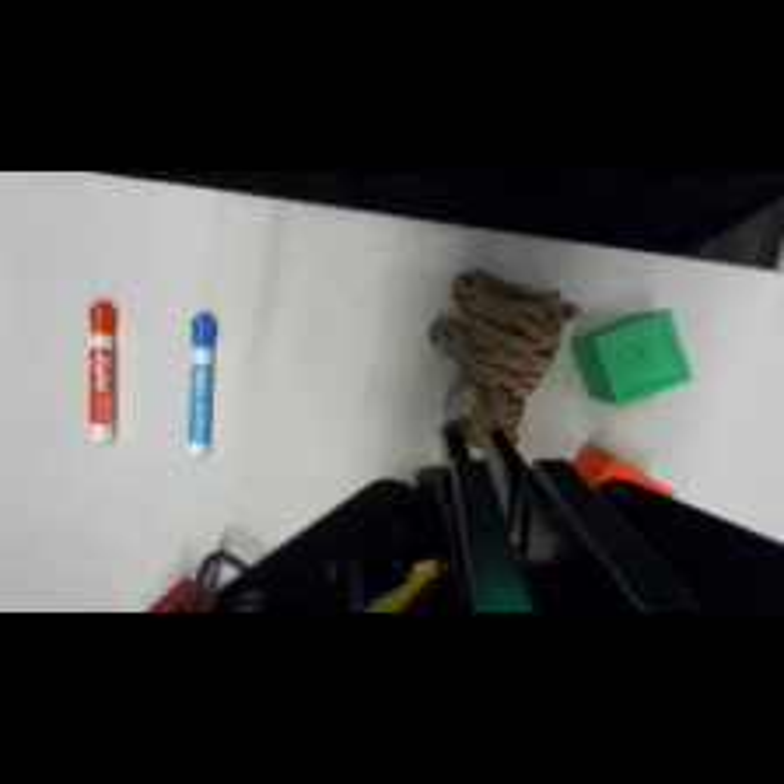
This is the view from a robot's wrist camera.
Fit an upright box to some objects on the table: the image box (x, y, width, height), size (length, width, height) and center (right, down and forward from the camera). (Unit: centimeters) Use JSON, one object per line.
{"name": "tiger plush toy", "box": [430, 273, 151, 175], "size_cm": [12.5, 9.1, 6.2], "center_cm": [7.4, -2.6, 34.0]}
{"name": "green cube", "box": [574, 312, 119, 94], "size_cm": [6.5, 6.2, 4.9], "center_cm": [18.7, -2.8, 34.1]}
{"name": "blue marker", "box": [189, 315, 28, 143], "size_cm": [12.5, 1.9, 1.5], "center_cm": [-16.5, -0.4, 37.8]}
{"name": "red object", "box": [91, 350, 25, 74], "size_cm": [6.4, 1.5, 1.5], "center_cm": [-25.7, -0.6, 38.3]}

